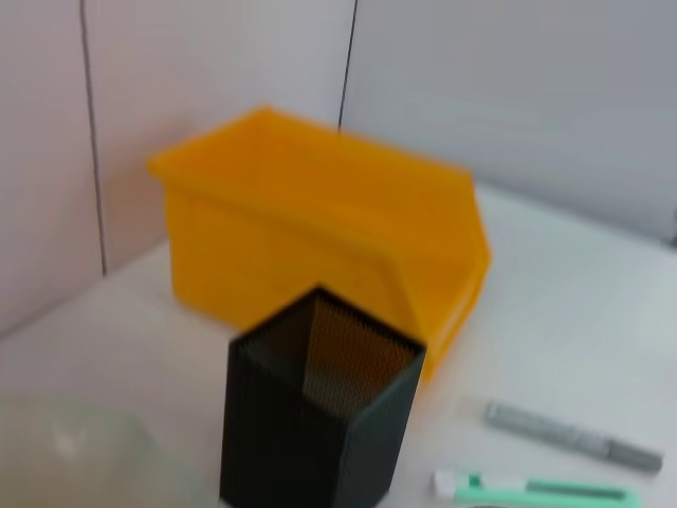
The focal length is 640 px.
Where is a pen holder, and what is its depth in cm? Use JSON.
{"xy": [316, 423], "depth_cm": 28.7}
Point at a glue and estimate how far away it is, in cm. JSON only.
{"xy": [572, 436], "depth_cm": 42.1}
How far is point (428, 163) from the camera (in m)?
0.483
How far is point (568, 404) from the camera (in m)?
0.461
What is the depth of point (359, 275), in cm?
39.4
